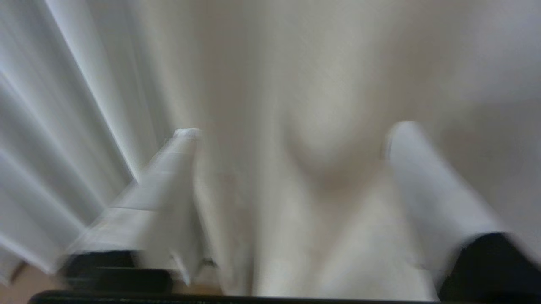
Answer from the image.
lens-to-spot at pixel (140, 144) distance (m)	0.490
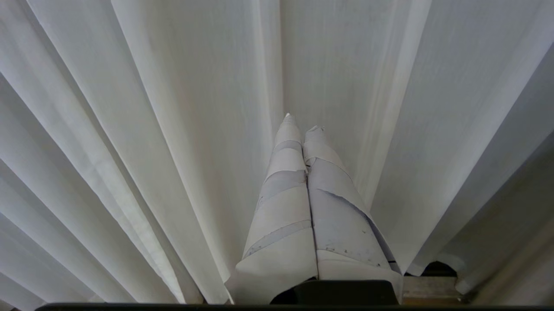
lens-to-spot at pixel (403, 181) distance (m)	0.576
